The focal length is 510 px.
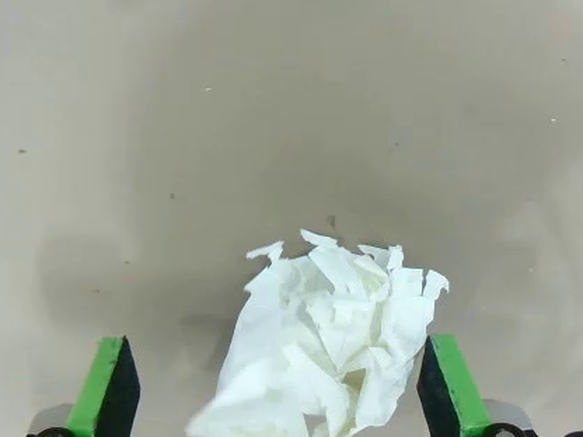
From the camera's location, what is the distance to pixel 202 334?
0.155 meters

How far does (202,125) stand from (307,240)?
0.041 m

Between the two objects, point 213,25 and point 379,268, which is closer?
point 213,25

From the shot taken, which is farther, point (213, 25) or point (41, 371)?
point (41, 371)

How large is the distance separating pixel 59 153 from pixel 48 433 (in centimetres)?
7.1

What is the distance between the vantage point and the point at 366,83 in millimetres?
116

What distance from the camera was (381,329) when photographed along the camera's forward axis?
127 millimetres

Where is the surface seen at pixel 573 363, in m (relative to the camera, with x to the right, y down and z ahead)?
(0.102, 0.053, 0.161)

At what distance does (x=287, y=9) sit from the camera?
0.354 feet

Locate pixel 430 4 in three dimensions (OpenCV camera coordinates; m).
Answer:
(0.031, -0.049, 0.106)

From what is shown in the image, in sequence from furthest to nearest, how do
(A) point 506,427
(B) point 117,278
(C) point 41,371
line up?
1. (C) point 41,371
2. (B) point 117,278
3. (A) point 506,427

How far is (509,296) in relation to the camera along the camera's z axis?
0.146m

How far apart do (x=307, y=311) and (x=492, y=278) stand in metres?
0.058

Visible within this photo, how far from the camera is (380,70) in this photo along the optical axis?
4.50 inches

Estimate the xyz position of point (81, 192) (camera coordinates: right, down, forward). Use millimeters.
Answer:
(-57, -7, 132)

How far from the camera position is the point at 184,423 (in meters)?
0.179

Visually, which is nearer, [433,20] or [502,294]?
[433,20]

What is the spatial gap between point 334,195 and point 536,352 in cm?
9.4

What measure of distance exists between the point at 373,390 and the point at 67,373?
11.1cm

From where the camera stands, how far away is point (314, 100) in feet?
0.388

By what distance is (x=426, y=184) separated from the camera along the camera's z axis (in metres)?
0.128

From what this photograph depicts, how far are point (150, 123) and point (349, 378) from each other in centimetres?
8.2

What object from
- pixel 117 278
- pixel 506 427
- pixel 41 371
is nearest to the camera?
pixel 506 427
